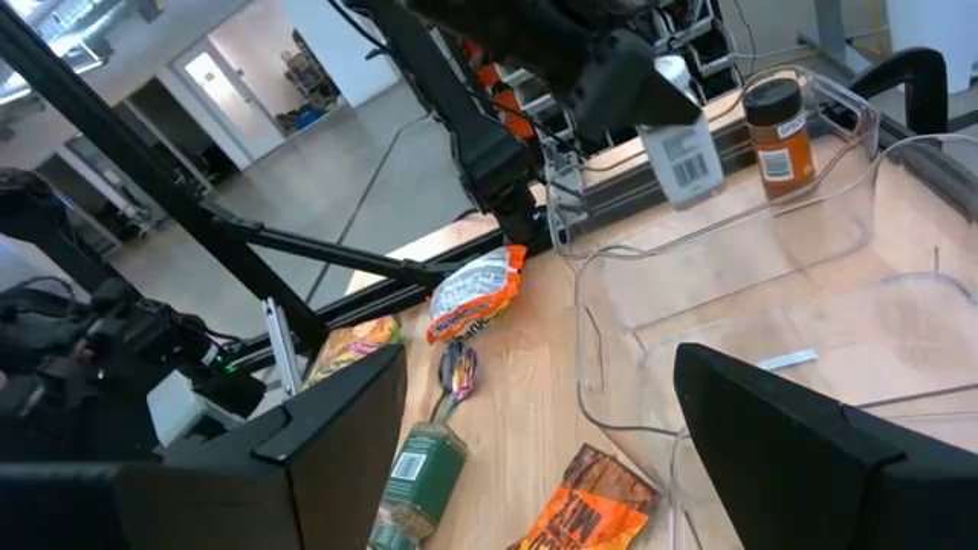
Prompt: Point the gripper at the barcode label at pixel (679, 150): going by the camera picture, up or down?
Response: up

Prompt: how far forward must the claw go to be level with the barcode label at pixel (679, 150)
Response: 26.4 cm

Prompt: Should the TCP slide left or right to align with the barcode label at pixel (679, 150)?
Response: right

